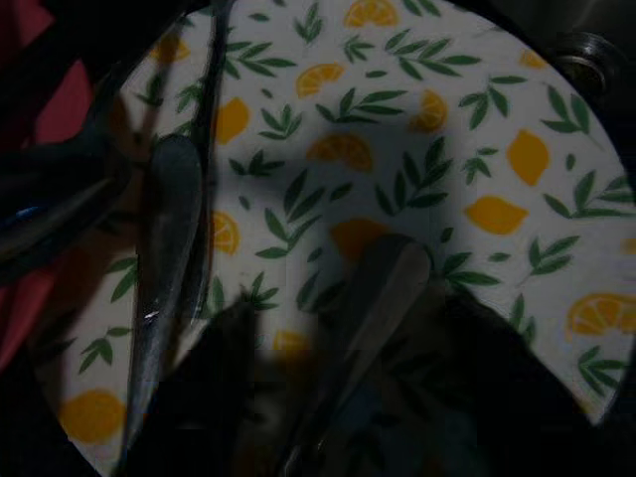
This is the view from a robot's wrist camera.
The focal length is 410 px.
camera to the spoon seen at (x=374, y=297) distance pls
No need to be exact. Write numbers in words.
Ten centimetres
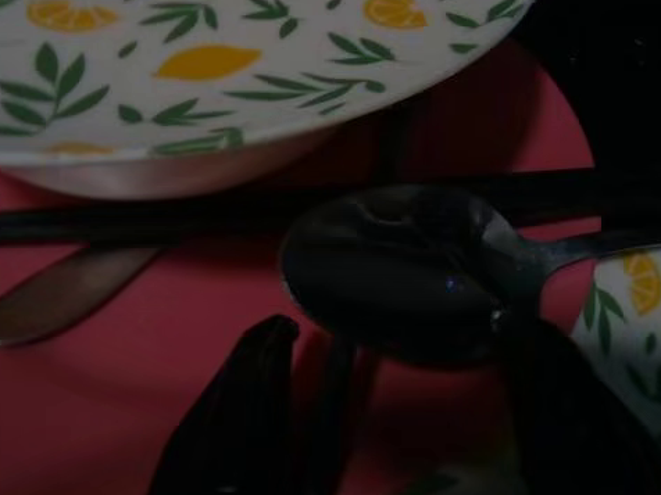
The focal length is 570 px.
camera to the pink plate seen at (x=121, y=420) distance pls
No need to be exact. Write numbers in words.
Twelve centimetres
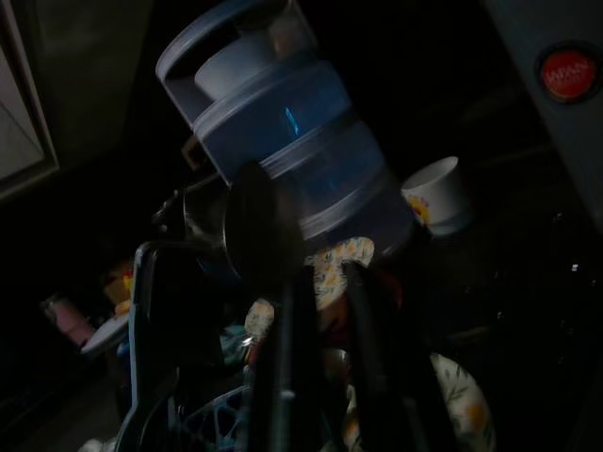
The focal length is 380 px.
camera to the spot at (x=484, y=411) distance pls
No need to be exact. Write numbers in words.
Twenty-five centimetres
